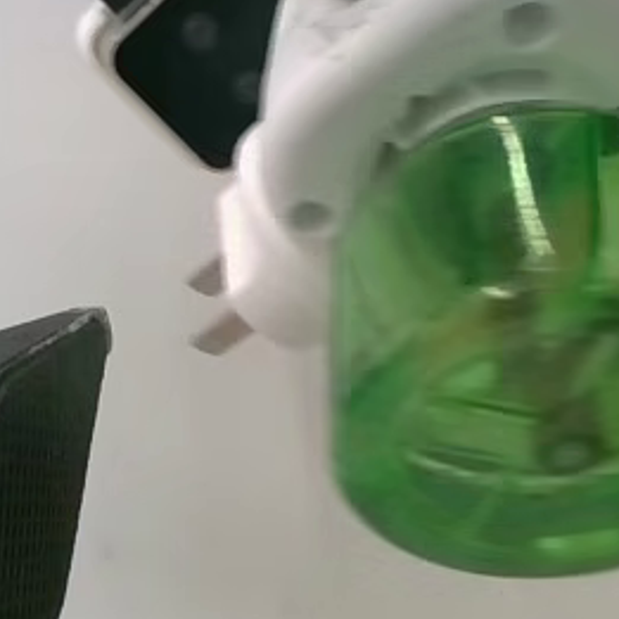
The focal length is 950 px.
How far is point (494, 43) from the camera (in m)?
0.095
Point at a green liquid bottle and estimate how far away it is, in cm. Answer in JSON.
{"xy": [575, 373], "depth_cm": 8.3}
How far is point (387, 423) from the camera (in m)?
0.086
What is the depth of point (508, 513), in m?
0.092
